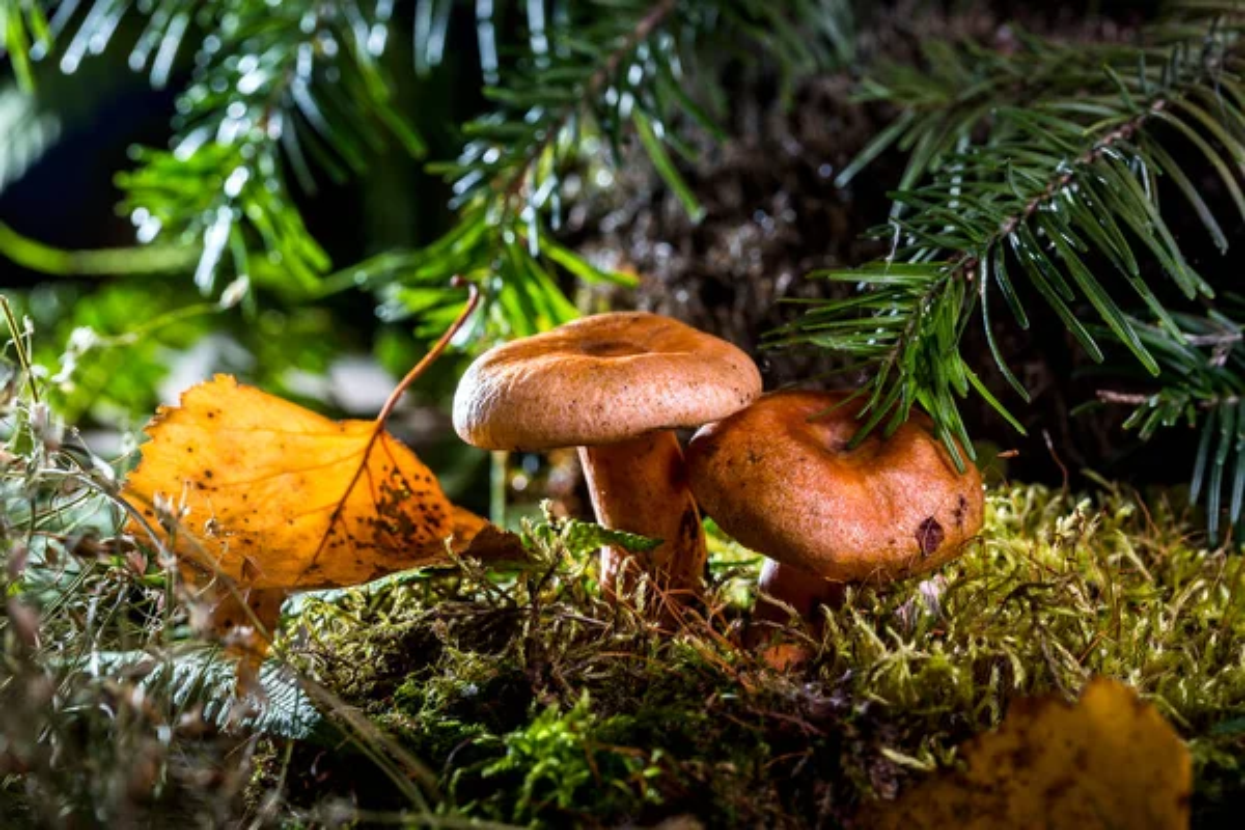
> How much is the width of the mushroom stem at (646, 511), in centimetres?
1.6 centimeters.
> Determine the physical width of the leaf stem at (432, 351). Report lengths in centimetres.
0.2 centimeters.
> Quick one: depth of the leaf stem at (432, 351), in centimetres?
29.4 centimeters.
